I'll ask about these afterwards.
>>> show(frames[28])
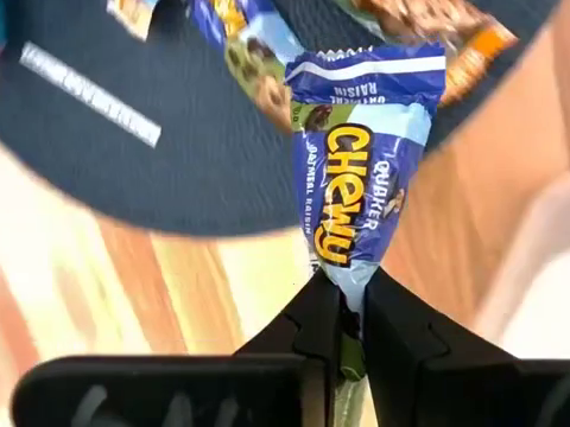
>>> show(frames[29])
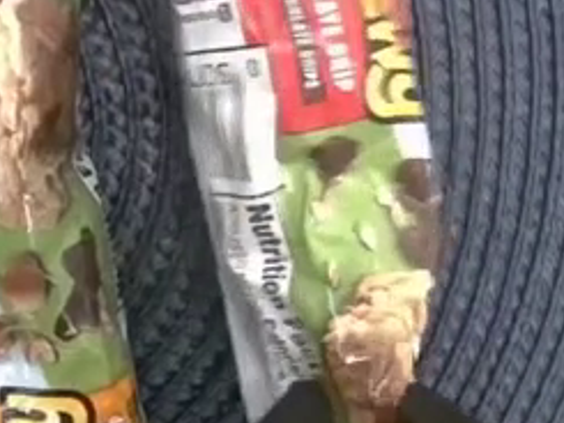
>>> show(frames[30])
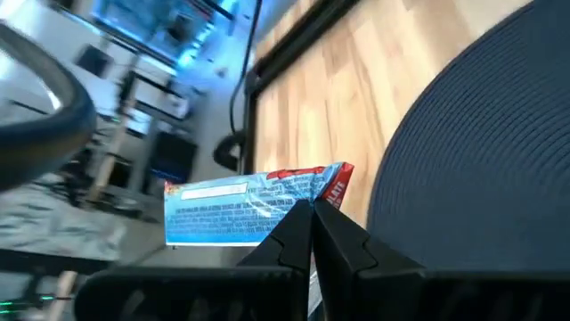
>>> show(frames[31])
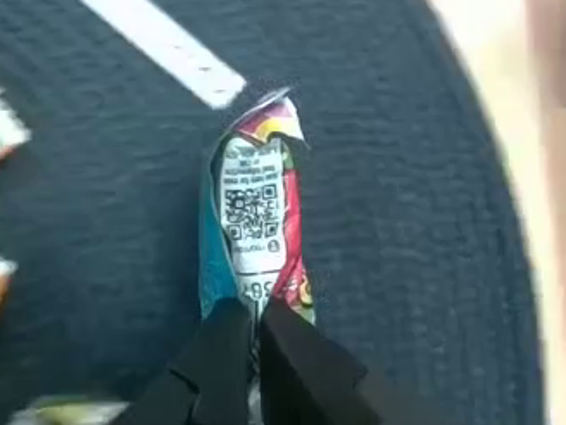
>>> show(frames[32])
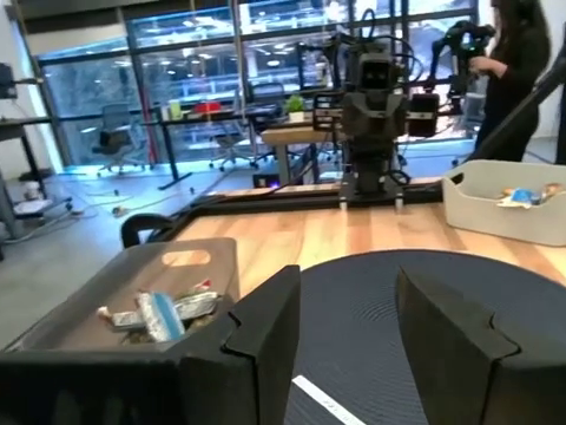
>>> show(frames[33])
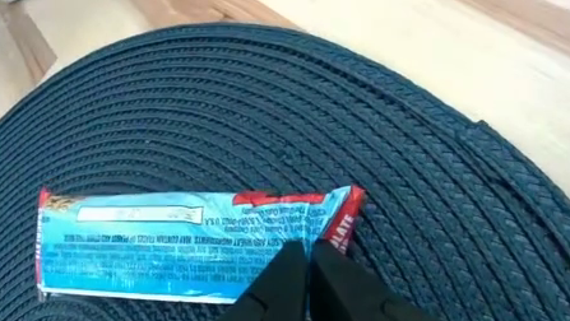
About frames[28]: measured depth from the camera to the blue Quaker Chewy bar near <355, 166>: 88 mm.
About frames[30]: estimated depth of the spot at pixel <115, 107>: 3286 mm.
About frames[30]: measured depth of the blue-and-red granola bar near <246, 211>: 128 mm.
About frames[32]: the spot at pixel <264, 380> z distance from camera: 63 mm.
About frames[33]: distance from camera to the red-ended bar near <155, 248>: 122 mm.
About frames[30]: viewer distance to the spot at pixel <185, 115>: 3846 mm.
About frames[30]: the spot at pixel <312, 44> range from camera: 488 mm.
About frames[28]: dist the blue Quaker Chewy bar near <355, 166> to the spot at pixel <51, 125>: 215 mm.
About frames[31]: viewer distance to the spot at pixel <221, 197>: 106 mm.
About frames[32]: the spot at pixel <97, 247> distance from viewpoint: 3068 mm.
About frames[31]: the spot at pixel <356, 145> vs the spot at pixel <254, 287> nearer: The spot at pixel <254, 287>.
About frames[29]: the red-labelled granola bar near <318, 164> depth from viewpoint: 99 mm.
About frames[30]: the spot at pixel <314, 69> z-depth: 455 mm.
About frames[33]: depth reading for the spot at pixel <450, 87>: 117 mm.
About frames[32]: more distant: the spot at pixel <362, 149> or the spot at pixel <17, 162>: The spot at pixel <17, 162>.
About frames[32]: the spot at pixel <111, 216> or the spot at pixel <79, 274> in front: The spot at pixel <79, 274>.
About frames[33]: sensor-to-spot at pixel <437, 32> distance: 126 mm.
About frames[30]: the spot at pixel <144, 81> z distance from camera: 3745 mm.
